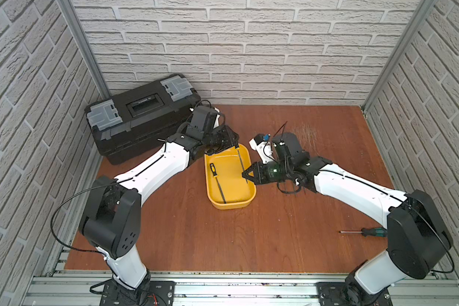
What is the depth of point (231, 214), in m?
0.913
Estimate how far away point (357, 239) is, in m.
0.865
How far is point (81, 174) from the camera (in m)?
1.043
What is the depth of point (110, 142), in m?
0.910
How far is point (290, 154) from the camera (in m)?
0.684
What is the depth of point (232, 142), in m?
0.775
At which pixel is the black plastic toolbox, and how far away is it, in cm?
(135, 124), 94.1 cm
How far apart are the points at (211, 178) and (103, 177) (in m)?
0.533
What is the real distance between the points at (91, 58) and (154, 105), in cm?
32.6
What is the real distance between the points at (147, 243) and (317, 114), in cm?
87.2
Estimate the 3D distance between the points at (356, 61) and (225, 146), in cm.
69.5
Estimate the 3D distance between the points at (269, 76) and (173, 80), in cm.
40.7
